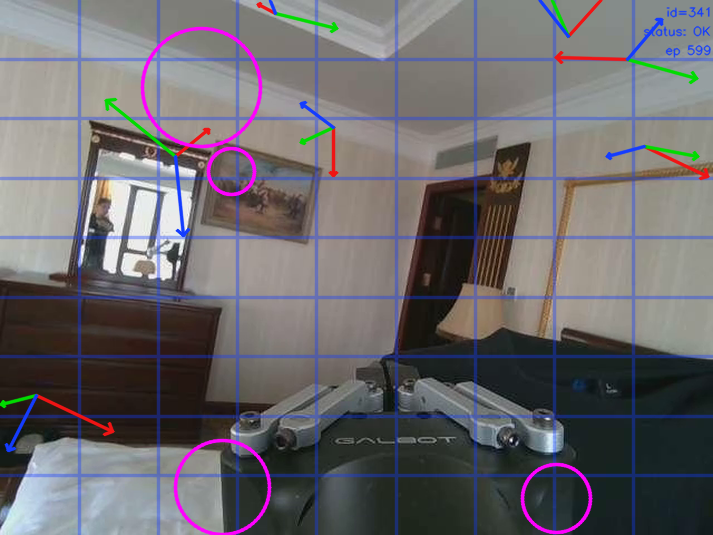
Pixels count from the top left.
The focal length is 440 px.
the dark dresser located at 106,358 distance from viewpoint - 2.51 meters
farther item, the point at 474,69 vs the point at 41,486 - the point at 474,69
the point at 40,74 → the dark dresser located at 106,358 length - 1.77 meters
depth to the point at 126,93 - 2.82 meters
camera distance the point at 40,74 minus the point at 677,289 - 0.83 meters
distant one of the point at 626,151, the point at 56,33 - the point at 56,33
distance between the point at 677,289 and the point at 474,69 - 1.52 meters
